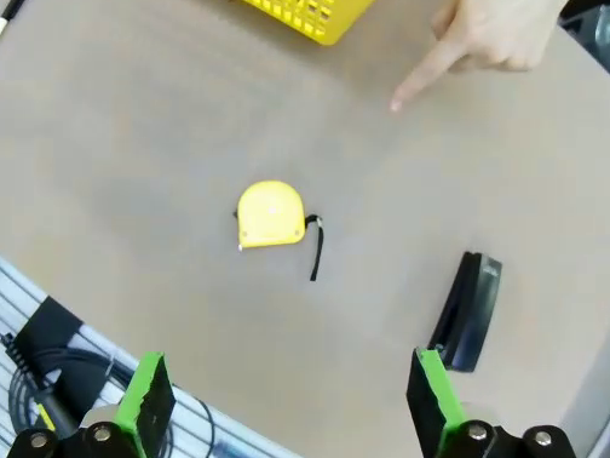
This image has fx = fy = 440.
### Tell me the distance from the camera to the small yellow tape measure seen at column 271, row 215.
15.1 in.

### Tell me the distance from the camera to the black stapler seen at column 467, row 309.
15.2 in.

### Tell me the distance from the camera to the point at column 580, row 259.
17.7 in.

